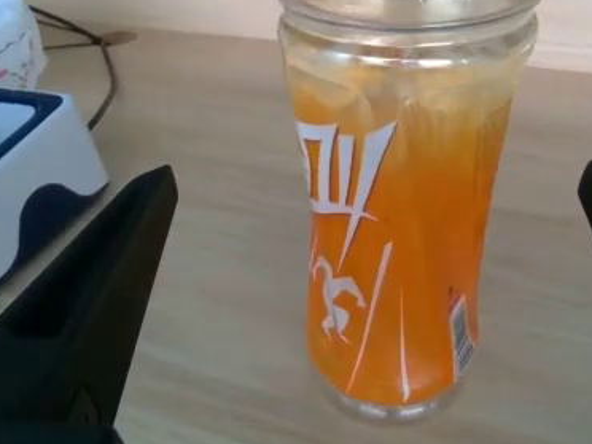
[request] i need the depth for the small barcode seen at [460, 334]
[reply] around 18.0 centimetres
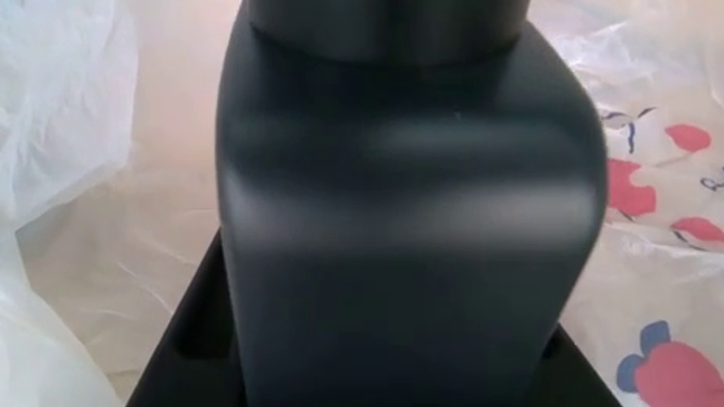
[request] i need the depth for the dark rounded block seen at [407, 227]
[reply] around 4.8 centimetres
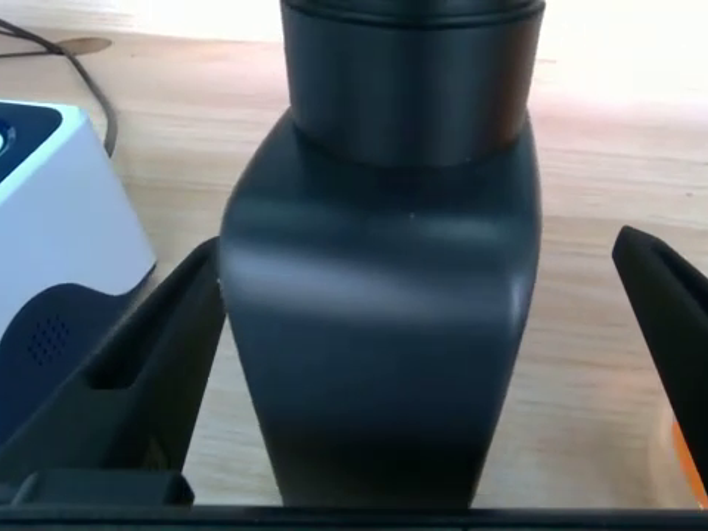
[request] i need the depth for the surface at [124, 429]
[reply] around 7.1 centimetres
